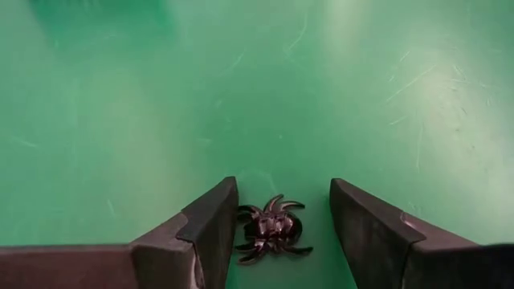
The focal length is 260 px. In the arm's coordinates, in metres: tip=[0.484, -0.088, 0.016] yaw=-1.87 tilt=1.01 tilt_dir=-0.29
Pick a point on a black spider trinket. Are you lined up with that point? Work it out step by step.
Black spider trinket: pixel (272, 231)
Where the gripper would land if lowered straight down: (283, 192)
Offset right in the picture ≈ -0.005 m
Offset up in the picture ≈ -0.016 m
Picture right, in the arm's axes = (cos(yaw), sin(yaw)) = (cos(-1.87), sin(-1.87)) = (-0.295, -0.956)
Picture up, in the arm's axes = (-sin(yaw), cos(yaw)) = (0.956, -0.295)
Move = offset right · picture right + offset up · picture up = -0.005 · (-0.295, -0.956) + (-0.016) · (0.956, -0.295) = (-0.014, 0.009) m
Goal = tip + move = (0.484, -0.088) + (-0.014, 0.009) = (0.470, -0.079) m
Length of the move = √((-0.014)² + 0.009²) = 0.017 m
Lined up (within 0.02 m)? 0.017 < 0.02, so yes
